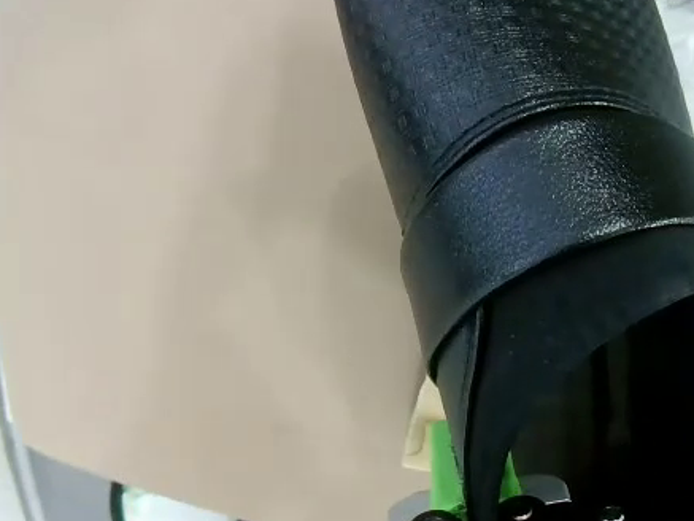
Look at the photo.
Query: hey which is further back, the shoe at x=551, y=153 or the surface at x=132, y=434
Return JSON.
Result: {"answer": "surface at x=132, y=434"}
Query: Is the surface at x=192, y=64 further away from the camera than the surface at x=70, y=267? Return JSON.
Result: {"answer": false}
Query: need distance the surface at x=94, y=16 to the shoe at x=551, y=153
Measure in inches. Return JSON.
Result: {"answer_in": 16.5}
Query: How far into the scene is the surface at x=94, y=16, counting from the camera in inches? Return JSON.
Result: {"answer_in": 15.5}
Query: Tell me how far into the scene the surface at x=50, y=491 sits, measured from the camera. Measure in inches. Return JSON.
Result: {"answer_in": 79.6}
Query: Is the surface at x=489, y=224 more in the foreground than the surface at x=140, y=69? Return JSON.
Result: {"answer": true}
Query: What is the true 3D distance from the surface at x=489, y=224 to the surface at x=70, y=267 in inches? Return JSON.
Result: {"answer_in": 18.8}
